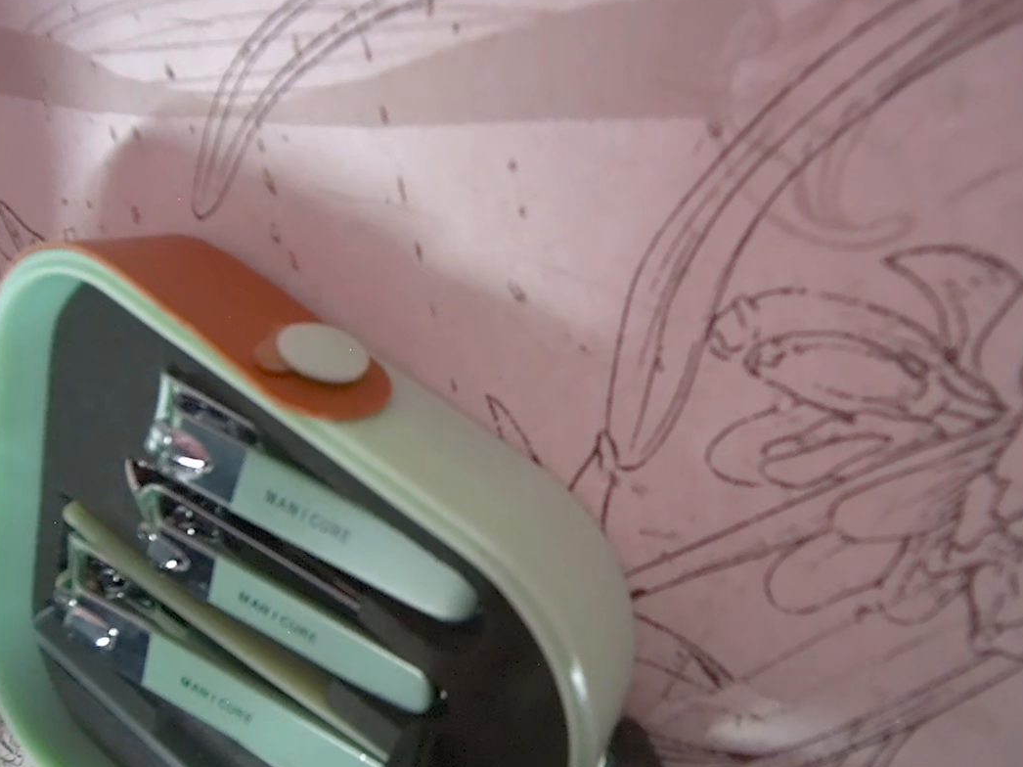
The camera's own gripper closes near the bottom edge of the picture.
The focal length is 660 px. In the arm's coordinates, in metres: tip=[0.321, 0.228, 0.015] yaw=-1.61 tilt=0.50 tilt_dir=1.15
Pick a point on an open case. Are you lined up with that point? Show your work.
Open case: pixel (579, 598)
Where the gripper would land: (526, 764)
Error right in the image: about 0.009 m
Error up in the image: about 0.030 m
Image right, in the arm's axes = (cos(yaw), sin(yaw)) = (cos(-1.61), sin(-1.61)) = (-0.039, -0.999)
Image up, in the arm's axes = (-sin(yaw), cos(yaw)) = (0.999, -0.039)
Move = error right * image right + error up * image up = 0.009 * (-0.039, -0.999) + 0.030 * (0.999, -0.039) = (0.030, -0.010) m
Target = tip + move = (0.321, 0.228) + (0.030, -0.010) = (0.351, 0.218) m
Distance to move = sqrt(0.030^2 + (-0.010)^2) = 0.032 m
Lined up (within 0.02 m)? 0.032 >= 0.02, so no
